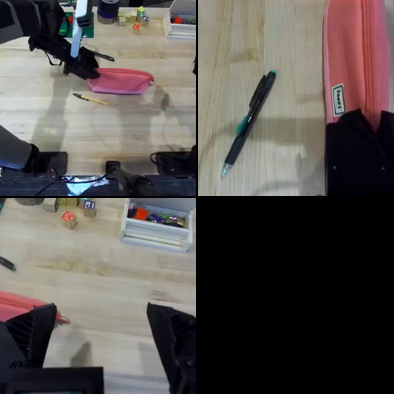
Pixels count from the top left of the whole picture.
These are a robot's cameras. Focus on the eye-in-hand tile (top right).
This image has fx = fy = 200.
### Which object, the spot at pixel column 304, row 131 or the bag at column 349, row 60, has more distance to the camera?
The spot at pixel column 304, row 131, it's more distant.

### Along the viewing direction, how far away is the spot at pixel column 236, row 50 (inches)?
11.5in, roughly.

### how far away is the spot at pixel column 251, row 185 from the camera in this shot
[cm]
It's about 25.1cm away.

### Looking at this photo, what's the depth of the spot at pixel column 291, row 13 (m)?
About 0.304m.

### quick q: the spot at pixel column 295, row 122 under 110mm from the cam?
No

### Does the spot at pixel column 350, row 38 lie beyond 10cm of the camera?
Yes

